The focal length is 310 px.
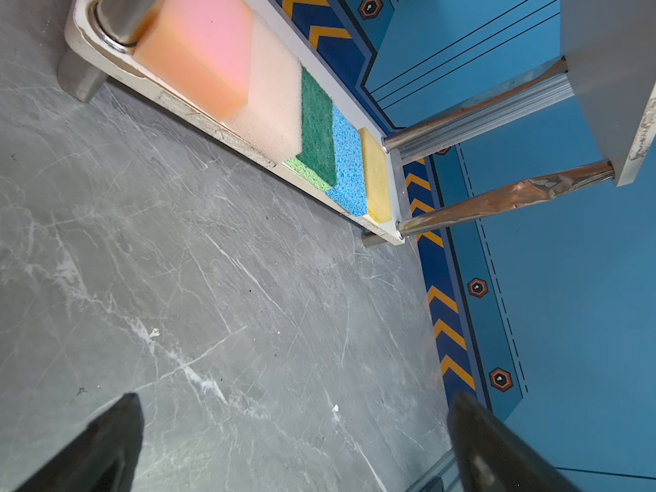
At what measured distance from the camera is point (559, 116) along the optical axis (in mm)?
821

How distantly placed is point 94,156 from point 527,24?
2.670ft

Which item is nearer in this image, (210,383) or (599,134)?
(210,383)

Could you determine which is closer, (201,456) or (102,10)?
(102,10)

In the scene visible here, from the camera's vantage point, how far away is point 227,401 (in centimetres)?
26.2

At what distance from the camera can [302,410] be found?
33.8 centimetres

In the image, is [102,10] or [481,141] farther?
[481,141]

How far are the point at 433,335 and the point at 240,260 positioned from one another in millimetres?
607

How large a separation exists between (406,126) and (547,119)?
0.335m

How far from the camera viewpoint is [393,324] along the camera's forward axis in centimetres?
59.8

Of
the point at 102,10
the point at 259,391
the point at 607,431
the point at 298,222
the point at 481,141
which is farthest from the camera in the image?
the point at 481,141

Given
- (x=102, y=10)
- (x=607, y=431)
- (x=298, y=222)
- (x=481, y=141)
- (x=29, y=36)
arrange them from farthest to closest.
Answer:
(x=481, y=141)
(x=607, y=431)
(x=298, y=222)
(x=29, y=36)
(x=102, y=10)

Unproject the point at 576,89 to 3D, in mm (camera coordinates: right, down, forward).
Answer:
(334, -200, 454)

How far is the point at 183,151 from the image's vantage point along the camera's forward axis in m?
0.275

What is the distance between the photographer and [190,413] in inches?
9.16

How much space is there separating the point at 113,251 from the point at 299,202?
0.810 feet

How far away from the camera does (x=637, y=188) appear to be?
71.9 cm

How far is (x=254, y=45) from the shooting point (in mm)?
248

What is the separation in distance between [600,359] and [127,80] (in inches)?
35.25

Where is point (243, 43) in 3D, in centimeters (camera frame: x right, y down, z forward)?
(-6.6, -14.8, 23.4)

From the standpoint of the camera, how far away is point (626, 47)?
273mm

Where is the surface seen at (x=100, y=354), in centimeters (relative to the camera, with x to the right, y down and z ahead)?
(-14.5, 6.5, 18.9)

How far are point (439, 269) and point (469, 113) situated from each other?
45.4 cm
